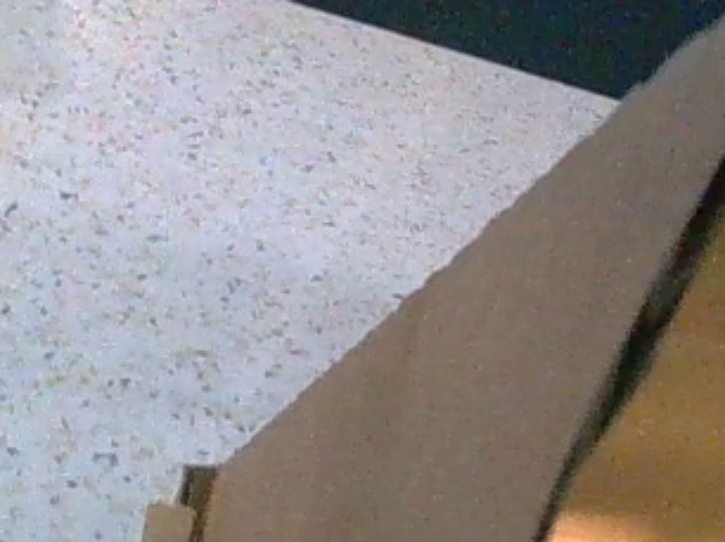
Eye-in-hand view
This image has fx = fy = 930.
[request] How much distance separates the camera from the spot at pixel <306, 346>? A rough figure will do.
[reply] Roughly 11 in.
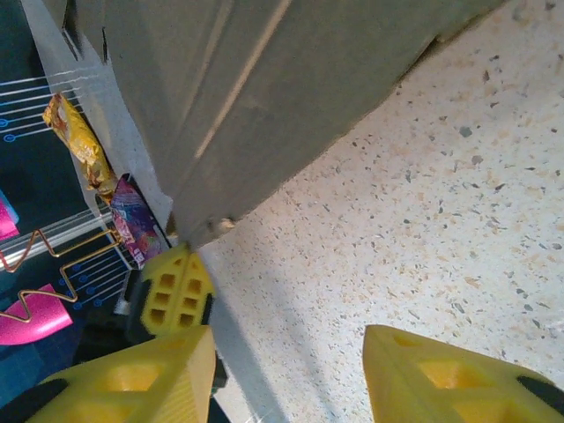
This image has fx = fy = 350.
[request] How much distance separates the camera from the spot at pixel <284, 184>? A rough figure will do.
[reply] Roughly 8 in.
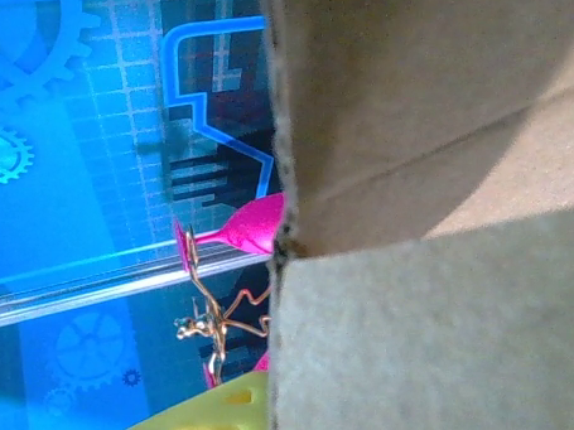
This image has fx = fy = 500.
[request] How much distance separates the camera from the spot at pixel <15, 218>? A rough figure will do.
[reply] Roughly 26 in.
